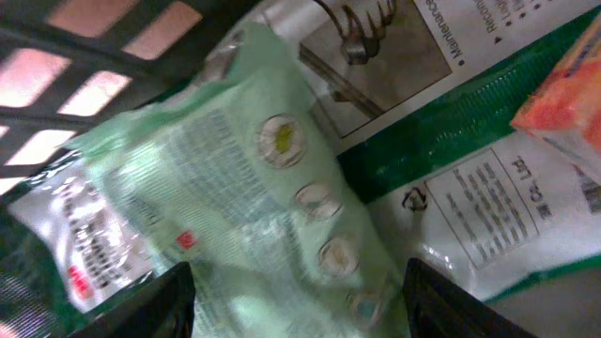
in-plane offset from the gripper axis to the mint-green crinkled packet	Left by 1.0 inches; up by 1.3 inches.
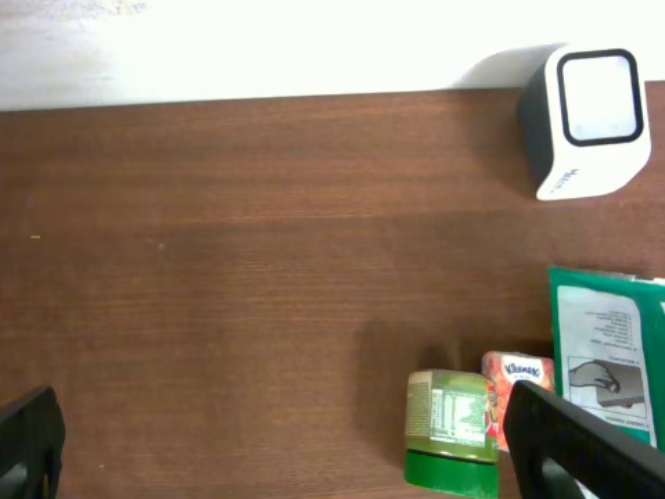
in-plane offset from the gripper axis to the white barcode scanner	Right by 10.4 inches; up by 0.3 inches.
